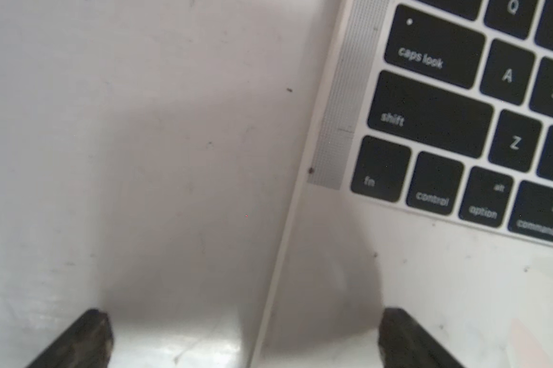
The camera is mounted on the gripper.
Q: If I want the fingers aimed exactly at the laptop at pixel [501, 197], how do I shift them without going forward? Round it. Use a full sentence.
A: To line the gripper up with the laptop at pixel [501, 197], it should move 8 centimeters right and 2 centimeters up.
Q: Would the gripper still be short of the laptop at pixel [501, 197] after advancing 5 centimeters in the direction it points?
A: no
